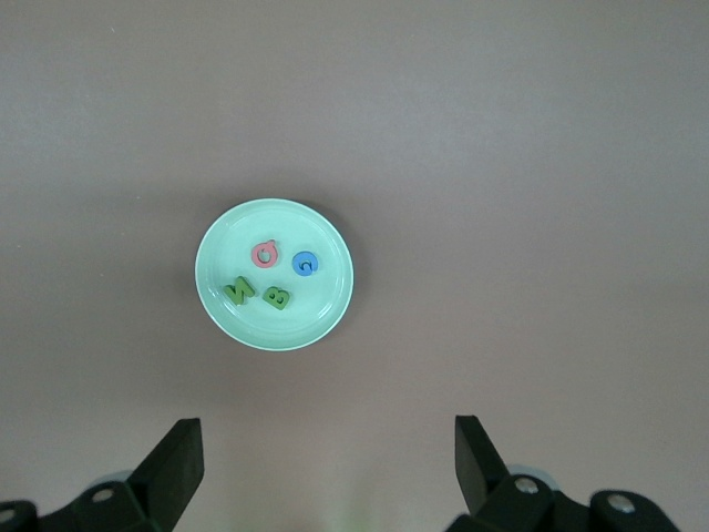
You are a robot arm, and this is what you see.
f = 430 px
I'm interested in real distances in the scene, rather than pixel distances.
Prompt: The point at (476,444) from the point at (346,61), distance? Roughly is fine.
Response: 48 cm

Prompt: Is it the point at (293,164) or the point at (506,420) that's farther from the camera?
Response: the point at (506,420)

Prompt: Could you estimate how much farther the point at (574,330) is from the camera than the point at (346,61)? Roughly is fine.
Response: 9 cm

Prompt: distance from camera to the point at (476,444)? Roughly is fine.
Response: 13 cm

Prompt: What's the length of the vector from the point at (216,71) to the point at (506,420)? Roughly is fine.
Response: 61 cm

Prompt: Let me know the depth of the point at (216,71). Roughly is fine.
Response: 50 cm

